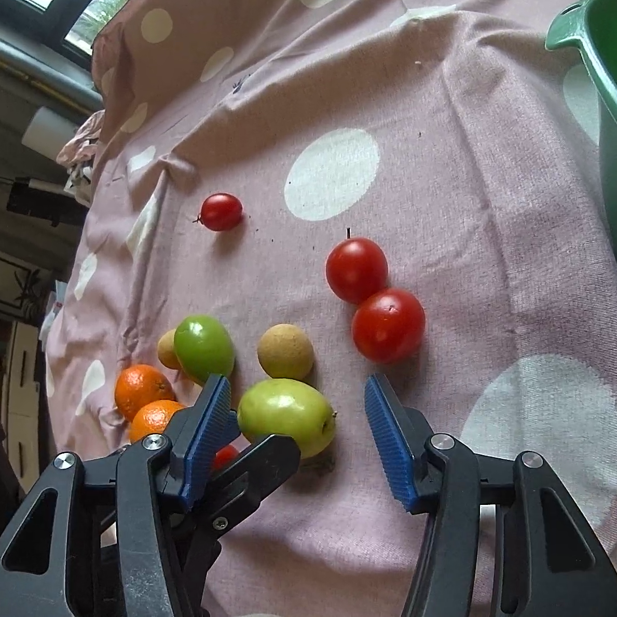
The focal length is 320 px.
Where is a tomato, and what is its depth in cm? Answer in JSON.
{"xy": [387, 327], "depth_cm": 11.5}
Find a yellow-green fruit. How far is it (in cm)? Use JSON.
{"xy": [286, 351], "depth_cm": 14.3}
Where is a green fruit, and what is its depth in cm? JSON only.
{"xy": [289, 407], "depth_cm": 12.1}
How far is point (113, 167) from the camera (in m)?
0.452
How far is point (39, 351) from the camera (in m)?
1.524
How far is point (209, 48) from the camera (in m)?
0.373
